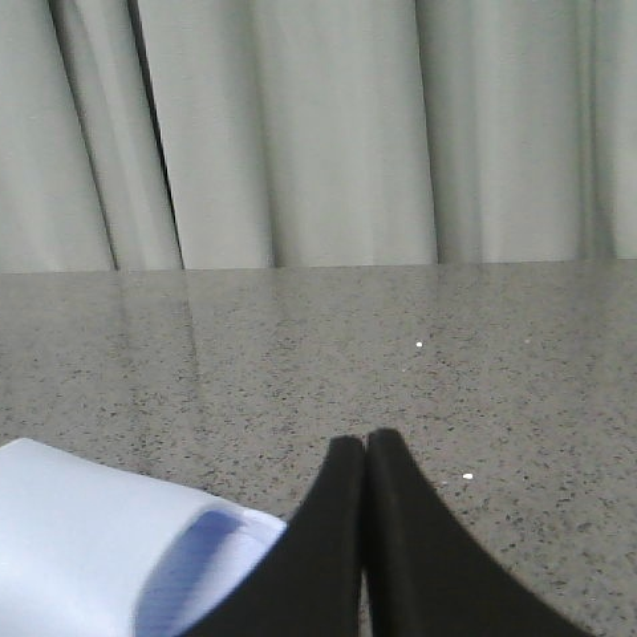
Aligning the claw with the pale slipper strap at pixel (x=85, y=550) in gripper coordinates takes 85 millimetres to the left and 68 millimetres down.
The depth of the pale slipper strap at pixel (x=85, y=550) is 198 millimetres.
